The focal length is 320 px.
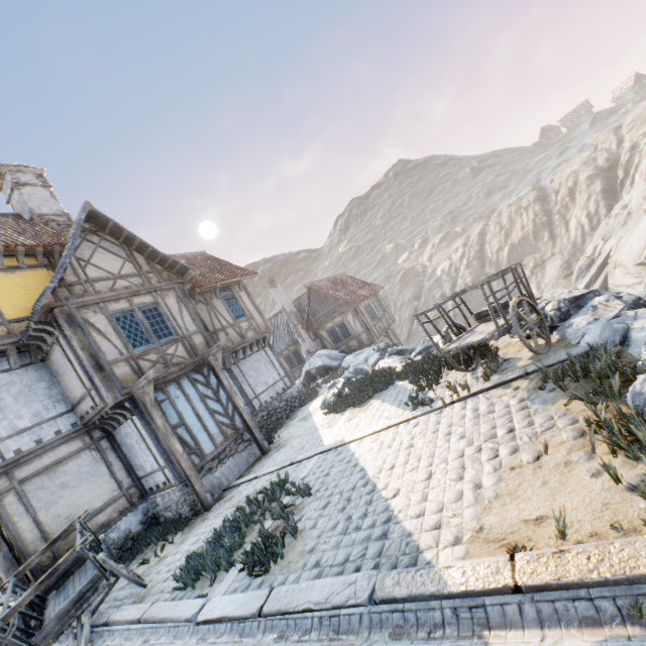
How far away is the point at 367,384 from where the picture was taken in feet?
35.2

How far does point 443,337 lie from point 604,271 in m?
32.5

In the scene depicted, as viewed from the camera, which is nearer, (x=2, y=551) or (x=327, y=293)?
(x=2, y=551)

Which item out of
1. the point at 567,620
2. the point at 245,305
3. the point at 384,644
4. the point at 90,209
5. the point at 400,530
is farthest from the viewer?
the point at 245,305

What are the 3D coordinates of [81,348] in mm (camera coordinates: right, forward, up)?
(-6642, 8875, -707)

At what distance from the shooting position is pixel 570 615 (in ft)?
7.38

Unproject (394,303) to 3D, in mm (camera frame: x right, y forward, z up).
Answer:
(12599, 57188, 3485)

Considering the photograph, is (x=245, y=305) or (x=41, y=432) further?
(x=245, y=305)

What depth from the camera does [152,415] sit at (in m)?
9.09

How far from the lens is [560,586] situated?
7.77 ft

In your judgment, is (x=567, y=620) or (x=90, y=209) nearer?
(x=567, y=620)

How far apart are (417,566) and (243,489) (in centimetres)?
707

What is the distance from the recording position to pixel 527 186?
183 feet

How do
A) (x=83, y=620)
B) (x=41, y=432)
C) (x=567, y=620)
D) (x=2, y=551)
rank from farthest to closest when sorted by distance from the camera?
(x=41, y=432)
(x=2, y=551)
(x=83, y=620)
(x=567, y=620)

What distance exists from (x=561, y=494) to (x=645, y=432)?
0.97m

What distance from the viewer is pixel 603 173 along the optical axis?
39.2 metres

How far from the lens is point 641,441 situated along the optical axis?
10.6ft

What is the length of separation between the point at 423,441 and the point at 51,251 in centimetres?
1317

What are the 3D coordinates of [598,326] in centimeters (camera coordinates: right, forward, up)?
(478, 561, -6)

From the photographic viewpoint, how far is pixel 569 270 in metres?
34.4

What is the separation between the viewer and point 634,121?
43.1m

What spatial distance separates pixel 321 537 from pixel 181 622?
92.4 inches

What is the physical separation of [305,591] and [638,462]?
12.3 feet
